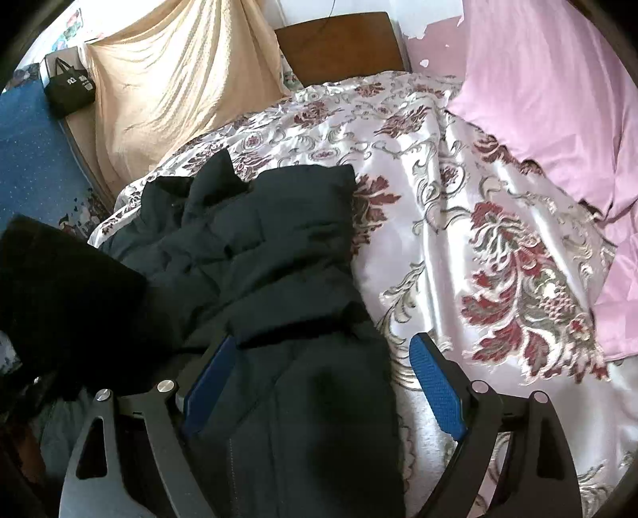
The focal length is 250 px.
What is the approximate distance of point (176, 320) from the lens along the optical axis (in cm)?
18.7

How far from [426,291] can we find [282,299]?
4.66 inches

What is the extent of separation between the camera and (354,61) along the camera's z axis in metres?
1.077

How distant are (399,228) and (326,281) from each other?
12.2cm

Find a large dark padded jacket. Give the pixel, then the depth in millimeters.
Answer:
(254,247), 220 millimeters

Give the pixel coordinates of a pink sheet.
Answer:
(558, 103)

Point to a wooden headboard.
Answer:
(342,43)

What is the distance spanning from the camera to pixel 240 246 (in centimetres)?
22.2

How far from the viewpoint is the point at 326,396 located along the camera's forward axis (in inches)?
5.33

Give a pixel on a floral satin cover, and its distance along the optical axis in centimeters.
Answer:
[458, 224], 21.2 centimeters

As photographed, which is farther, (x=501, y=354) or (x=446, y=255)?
(x=446, y=255)

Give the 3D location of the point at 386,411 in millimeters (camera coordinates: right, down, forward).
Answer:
(38, 83, 122)

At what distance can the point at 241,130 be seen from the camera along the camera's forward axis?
83.5 centimetres

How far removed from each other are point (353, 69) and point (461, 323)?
5.185 feet

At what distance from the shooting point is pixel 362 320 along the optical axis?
174mm

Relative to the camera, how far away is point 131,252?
1.040 feet

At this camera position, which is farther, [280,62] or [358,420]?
[280,62]

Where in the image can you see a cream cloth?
(176,79)

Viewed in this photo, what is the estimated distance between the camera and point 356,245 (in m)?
0.258

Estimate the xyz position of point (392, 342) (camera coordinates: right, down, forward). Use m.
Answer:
(0.054, 0.055, 0.175)

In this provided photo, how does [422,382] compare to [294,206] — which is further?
[294,206]

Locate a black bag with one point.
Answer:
[69, 86]

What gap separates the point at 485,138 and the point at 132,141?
139.6 cm
